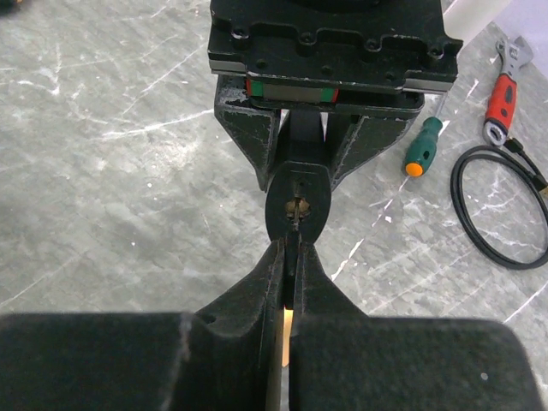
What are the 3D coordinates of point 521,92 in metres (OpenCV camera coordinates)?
(0.368, -0.169, 0.516)

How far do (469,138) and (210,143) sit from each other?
0.316 meters

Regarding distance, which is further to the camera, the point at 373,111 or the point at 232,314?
the point at 373,111

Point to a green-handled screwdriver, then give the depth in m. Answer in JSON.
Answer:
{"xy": [422, 145], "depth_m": 0.357}

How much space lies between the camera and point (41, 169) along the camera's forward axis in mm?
256

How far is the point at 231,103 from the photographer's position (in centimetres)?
13.0

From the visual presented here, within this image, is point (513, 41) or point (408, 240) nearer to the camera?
point (408, 240)

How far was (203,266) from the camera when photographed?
0.268m

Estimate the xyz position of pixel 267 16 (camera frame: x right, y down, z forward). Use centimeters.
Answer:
(-0.2, -5.7, 11.3)

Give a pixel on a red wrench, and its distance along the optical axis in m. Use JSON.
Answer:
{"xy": [503, 100], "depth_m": 0.460}

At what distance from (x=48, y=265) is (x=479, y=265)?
1.204 feet

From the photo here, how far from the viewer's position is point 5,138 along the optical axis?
25.6cm

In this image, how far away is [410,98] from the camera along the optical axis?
0.124 meters

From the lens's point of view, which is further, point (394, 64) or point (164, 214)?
point (164, 214)

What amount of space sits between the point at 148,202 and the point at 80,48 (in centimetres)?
13.5

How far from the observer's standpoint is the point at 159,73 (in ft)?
1.026

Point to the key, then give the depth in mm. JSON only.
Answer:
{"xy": [291, 259], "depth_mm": 123}

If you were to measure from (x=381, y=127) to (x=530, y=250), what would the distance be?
0.373 meters

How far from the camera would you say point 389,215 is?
1.125 ft

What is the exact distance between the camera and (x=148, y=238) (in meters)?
0.263
